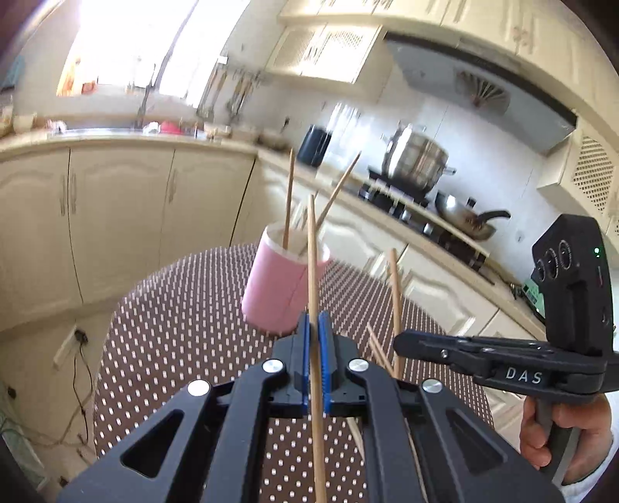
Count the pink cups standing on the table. There is one pink cup on the table.
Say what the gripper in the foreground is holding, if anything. The gripper is holding a thin wooden stick.
From this vantage point, how far off is the cup at pixel column 279, row 294? About 0.264 m
dist the steel pot at pixel column 418, row 159 to the spot at pixel column 256, row 336? About 0.935 m
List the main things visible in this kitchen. Pink cup, wooden sticks, dotted tablecloth, pot, frying pan, stove, range hood, cabinets, sink, window, gripper, hand
